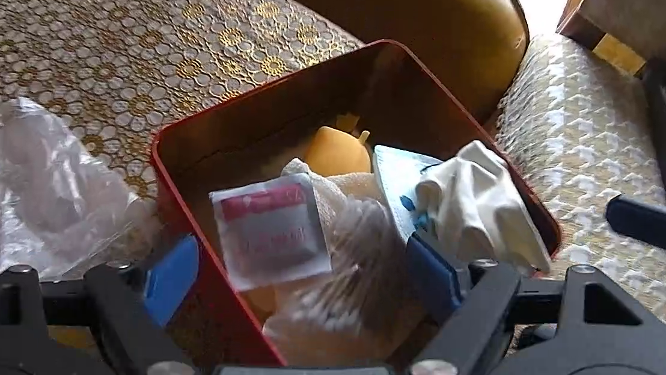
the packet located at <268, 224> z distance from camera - 21 centimetres
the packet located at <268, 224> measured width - 5 centimetres
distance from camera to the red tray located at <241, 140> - 28 centimetres
